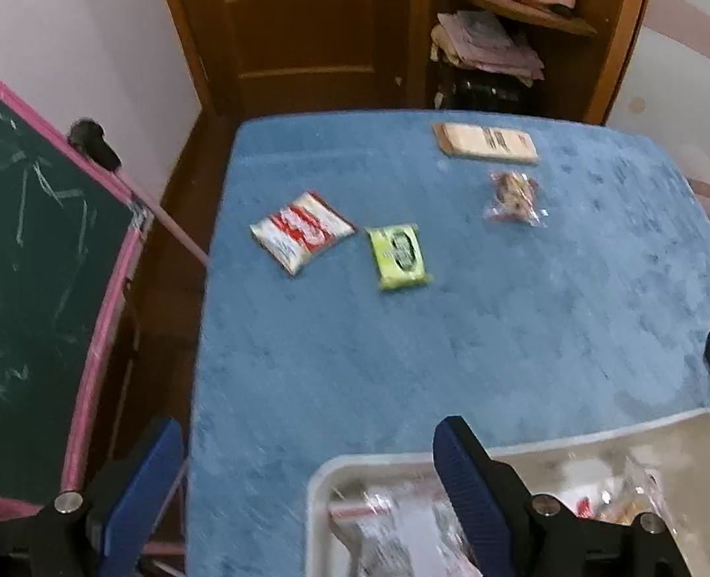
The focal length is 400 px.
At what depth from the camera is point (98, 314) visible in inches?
19.37

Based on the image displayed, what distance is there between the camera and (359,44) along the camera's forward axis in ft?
4.333

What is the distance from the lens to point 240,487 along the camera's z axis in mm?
270

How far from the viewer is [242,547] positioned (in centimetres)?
24.6

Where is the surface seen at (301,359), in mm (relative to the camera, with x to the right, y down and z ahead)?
(-43, 58, 324)

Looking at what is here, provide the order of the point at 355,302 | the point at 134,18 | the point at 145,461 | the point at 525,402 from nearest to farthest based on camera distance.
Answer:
the point at 145,461 → the point at 525,402 → the point at 355,302 → the point at 134,18

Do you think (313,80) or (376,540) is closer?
(376,540)

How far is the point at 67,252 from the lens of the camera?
0.449 m

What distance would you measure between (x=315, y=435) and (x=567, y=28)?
968 mm

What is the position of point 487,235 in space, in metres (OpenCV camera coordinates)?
(0.134, -0.054, 0.389)

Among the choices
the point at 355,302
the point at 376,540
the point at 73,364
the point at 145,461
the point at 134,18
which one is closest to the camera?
the point at 145,461

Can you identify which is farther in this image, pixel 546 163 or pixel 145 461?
pixel 546 163

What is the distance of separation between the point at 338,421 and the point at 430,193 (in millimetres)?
252

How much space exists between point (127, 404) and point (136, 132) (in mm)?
814

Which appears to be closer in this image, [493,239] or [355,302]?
[355,302]

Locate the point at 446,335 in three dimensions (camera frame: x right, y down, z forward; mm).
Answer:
(78, 39, 335)

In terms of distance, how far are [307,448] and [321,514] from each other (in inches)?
3.63

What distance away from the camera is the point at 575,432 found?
28.9 centimetres

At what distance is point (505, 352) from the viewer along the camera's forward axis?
1.073 ft

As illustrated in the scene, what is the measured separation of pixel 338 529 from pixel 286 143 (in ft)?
1.349

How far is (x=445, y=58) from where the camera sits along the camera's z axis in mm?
1156

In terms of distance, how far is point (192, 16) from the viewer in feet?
3.799

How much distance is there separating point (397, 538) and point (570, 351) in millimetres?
229
